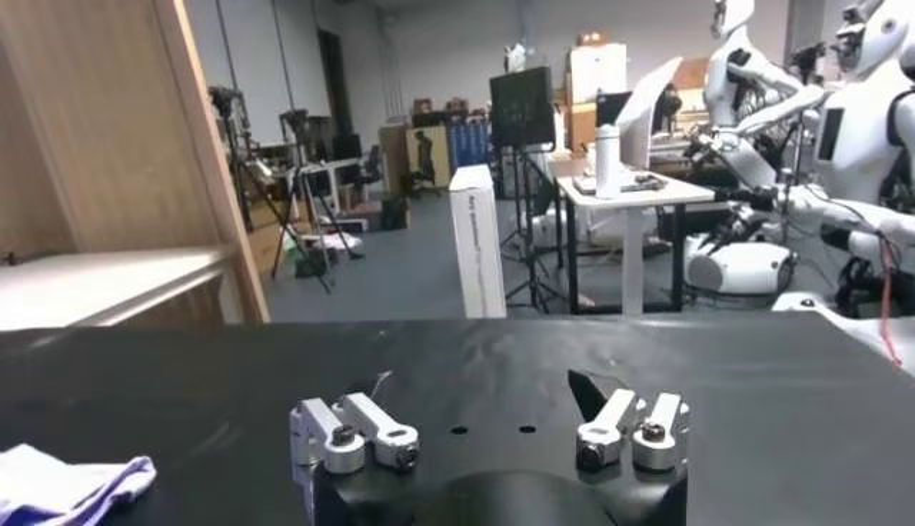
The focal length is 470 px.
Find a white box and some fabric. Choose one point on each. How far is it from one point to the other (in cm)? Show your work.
White box: pixel (472, 183), depth: about 126.3 cm
Fabric: pixel (55, 493), depth: about 32.7 cm
Difference across the image: about 50.3 cm
Depth difference = 126.3 - 32.7 = 93.6 cm
Total distance = sqrt(difference across the image^2 + depth difference^2) = sqrt(50.3^2 + 93.6^2) = 106.3 cm
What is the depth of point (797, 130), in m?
2.67
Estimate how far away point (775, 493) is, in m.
0.30
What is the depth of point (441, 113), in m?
7.23
